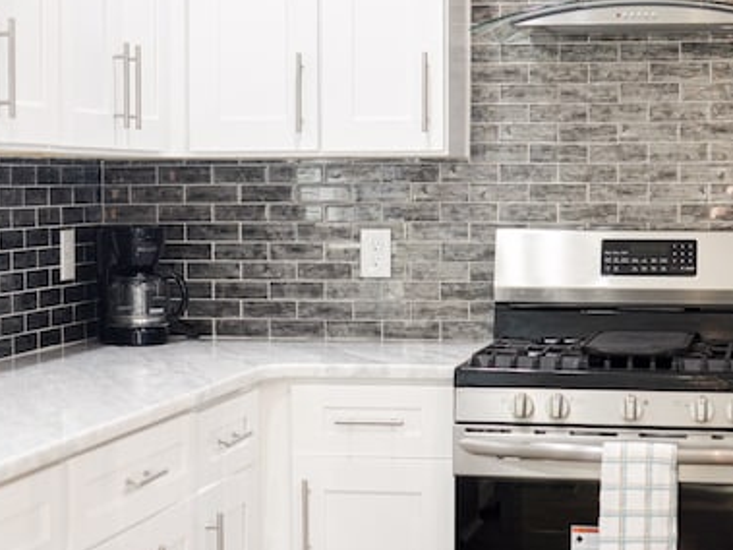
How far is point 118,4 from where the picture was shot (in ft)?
11.2

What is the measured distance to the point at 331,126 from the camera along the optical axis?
3762 mm

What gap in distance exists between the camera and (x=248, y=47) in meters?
3.79

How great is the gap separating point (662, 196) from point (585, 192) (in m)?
0.21

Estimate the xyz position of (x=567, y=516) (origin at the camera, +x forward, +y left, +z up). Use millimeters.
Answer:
(3394, -461, -552)

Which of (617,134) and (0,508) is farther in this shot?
(617,134)

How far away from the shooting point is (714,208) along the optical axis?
3.94m

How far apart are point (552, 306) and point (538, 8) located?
0.79 m

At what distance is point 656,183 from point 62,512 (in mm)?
2057

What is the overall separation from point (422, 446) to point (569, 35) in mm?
1222

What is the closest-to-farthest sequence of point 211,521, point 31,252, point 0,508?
point 0,508 < point 211,521 < point 31,252

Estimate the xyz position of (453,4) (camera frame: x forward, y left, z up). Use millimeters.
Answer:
(3802, -224, 693)

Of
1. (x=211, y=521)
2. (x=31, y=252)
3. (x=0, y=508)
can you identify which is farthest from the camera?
(x=31, y=252)

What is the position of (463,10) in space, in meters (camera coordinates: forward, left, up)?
(3.94, -0.26, 0.70)

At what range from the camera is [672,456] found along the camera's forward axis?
331 cm

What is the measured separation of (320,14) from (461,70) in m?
0.42

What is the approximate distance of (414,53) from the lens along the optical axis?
372 cm

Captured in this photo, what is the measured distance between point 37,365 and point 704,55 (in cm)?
191

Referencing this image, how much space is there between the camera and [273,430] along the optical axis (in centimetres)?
360

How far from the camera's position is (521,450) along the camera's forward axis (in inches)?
134

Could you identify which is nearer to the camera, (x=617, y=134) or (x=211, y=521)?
(x=211, y=521)

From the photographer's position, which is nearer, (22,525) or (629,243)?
(22,525)

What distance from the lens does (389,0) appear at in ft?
12.2
